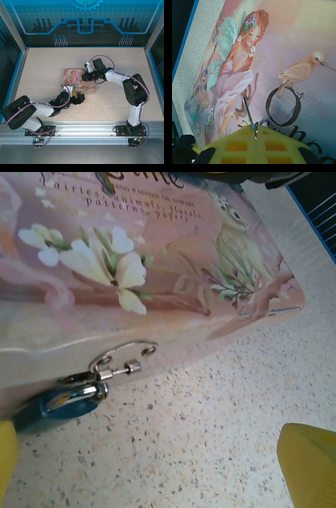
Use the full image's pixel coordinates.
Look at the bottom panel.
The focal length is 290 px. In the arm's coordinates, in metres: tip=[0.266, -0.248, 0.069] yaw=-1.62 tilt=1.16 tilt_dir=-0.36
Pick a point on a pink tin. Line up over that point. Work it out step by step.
Pink tin: at (127, 242)
Going straight down, the gripper lands at: (74, 463)
Gap right in the image ≈ -0.026 m, ignoring height (the point only appears right of the landing spot because of the viewpoint)
Gap up in the image ≈ 0.051 m
Image right, in the arm's axes = (cos(yaw), sin(yaw)) = (cos(-1.62), sin(-1.62)) = (-0.049, -0.999)
Image up, in the arm's axes = (-sin(yaw), cos(yaw)) = (0.999, -0.049)
Move = gap right × image right + gap up × image up = -0.026 × (-0.049, -0.999) + 0.051 × (0.999, -0.049) = (0.052, 0.023) m
Goal = tip + move = (0.266, -0.248) + (0.052, 0.023) = (0.318, -0.225) m
Distance to move = √(0.052² + 0.023²) = 0.057 m
Lined up before moving (within 0.02 m)? 0.057 ≥ 0.02, so no
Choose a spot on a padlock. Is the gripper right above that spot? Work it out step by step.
Padlock: at (64, 403)
Going straight down, the gripper lands at: (74, 463)
Gap right in the image ≈ -0.025 m
Gap up in the image ≈ 0.010 m
Image right, in the arm's axes = (cos(yaw), sin(yaw)) = (cos(-1.62), sin(-1.62)) = (-0.049, -0.999)
Image up, in the arm's axes = (-sin(yaw), cos(yaw)) = (0.999, -0.049)
Move = gap right × image right + gap up × image up = -0.025 × (-0.049, -0.999) + 0.010 × (0.999, -0.049) = (0.011, 0.024) m
Goal = tip + move = (0.266, -0.248) + (0.011, 0.024) = (0.277, -0.224) m
Distance to move = √(0.011² + 0.024²) = 0.026 m
Lined up (within 0.02 m)? 0.026 ≥ 0.02, so no
